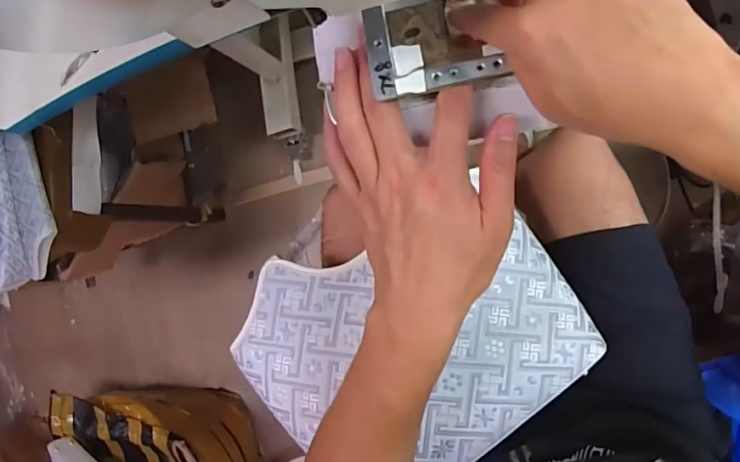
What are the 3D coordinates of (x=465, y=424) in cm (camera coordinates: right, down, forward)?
(7.8, 17.1, 43.9)

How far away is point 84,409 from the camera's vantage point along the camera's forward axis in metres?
1.133

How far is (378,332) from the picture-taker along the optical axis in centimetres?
33.6

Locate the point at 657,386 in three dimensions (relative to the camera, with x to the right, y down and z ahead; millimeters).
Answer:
(270, 155, 439)

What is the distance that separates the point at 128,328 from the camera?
1.331 meters

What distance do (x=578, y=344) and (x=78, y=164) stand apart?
2.432 ft

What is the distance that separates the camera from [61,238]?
2.284 feet

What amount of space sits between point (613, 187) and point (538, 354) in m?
0.205

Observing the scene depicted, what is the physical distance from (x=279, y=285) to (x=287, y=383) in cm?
9.2

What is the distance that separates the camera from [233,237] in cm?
125.6

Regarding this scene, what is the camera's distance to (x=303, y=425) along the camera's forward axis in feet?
1.543

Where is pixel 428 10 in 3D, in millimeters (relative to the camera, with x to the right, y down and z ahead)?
(30, -134, 301)

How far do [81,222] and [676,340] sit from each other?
32.50 inches

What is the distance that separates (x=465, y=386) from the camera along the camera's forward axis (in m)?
0.445

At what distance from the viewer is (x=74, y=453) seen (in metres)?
1.057

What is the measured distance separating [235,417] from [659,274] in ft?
3.460

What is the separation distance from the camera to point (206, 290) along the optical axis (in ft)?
4.194
